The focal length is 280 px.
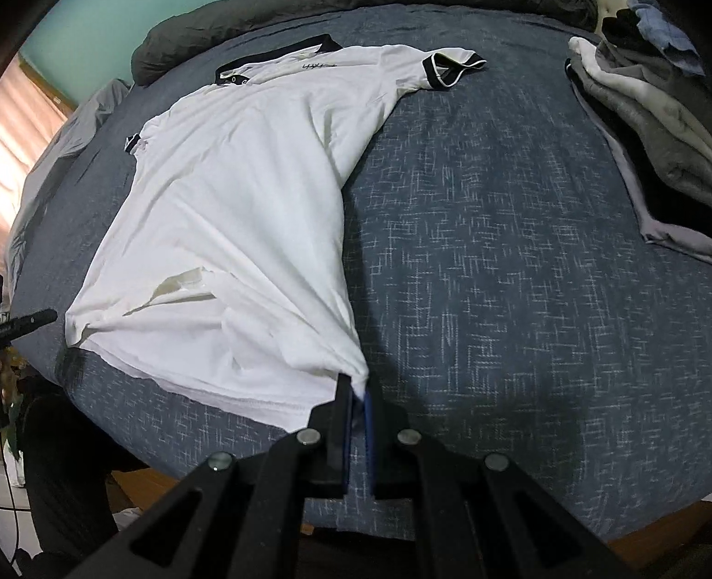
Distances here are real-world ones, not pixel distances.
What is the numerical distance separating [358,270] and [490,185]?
0.475ft

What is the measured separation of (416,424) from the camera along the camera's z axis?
15.9cm

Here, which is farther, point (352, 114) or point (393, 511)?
point (352, 114)

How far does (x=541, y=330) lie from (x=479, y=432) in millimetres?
81

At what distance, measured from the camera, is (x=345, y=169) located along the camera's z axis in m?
0.256

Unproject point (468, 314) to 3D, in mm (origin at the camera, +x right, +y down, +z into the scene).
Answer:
(76, 16, 180)

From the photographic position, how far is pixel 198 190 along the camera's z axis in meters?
0.296

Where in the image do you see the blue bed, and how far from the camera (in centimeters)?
(496, 270), 18.9 centimeters

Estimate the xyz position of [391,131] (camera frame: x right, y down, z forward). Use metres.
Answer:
(0.039, -0.181, 0.287)

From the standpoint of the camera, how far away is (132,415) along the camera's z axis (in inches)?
7.99

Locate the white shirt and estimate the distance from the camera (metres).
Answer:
(238,200), 0.266 metres

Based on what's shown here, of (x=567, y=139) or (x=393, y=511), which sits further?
(x=567, y=139)

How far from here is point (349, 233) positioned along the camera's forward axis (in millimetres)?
230

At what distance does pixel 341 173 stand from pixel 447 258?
5.14 inches

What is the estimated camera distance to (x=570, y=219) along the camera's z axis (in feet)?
0.628

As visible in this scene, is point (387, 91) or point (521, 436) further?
point (387, 91)

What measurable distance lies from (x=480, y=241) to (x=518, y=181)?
88 mm

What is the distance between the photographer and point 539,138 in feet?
0.788

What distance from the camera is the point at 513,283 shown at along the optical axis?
0.182 meters
